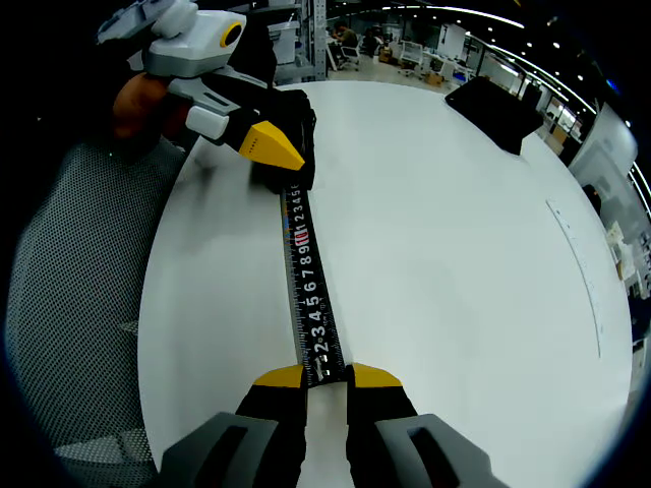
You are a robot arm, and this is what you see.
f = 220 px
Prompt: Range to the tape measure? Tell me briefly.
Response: That's 11.6 cm.

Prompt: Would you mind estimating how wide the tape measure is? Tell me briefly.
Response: Best guess: 2.4 cm.

